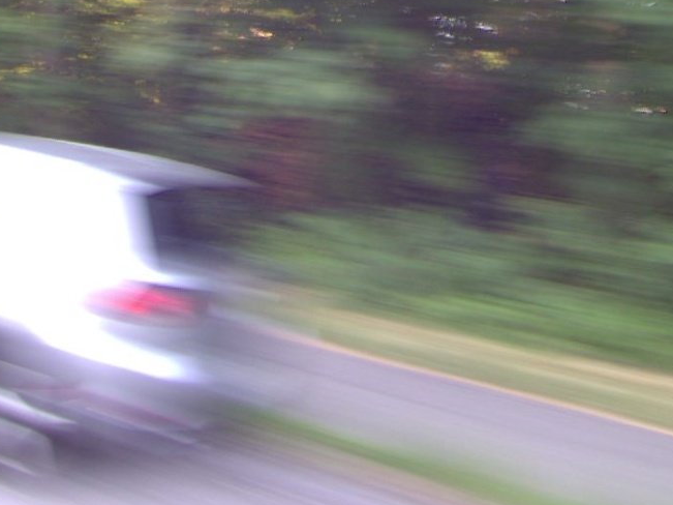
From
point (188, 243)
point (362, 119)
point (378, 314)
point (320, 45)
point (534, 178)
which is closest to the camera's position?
point (188, 243)

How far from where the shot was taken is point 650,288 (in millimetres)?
9486

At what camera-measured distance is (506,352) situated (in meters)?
8.40

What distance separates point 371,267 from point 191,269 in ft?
17.3

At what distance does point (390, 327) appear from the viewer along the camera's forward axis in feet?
28.7

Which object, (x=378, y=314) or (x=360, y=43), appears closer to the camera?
(x=378, y=314)

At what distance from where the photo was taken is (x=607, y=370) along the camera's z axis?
8.27 meters

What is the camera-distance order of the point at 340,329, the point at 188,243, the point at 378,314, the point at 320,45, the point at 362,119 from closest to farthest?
the point at 188,243 < the point at 340,329 < the point at 378,314 < the point at 320,45 < the point at 362,119

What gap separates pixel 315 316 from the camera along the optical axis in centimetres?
869

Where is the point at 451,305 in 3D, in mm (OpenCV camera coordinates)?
(1007, 435, 9288)

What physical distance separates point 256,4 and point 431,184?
2.55 metres

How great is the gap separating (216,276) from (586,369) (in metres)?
4.07

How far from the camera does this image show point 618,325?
8426 mm

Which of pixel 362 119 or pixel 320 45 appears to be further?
pixel 362 119

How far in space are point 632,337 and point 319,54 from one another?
4198mm

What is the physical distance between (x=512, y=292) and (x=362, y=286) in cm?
140

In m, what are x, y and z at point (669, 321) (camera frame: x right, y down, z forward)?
(2.75, 0.52, 8.79)

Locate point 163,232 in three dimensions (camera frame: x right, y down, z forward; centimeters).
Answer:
(-84, -10, 491)

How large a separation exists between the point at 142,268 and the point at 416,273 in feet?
17.8

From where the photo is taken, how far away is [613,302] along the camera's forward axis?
30.9 ft

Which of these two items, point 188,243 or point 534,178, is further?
point 534,178

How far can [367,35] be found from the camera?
10.0 m

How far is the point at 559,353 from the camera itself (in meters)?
8.61
